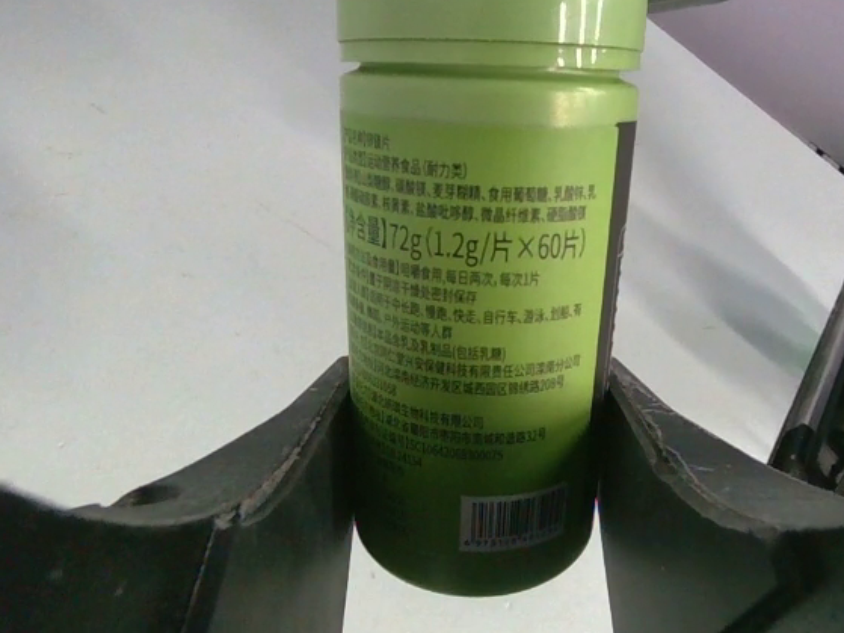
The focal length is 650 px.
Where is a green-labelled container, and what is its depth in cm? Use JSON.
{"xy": [491, 15], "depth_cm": 8.2}
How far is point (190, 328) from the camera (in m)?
0.34
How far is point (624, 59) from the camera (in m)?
0.09
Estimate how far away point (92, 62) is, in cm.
40.5
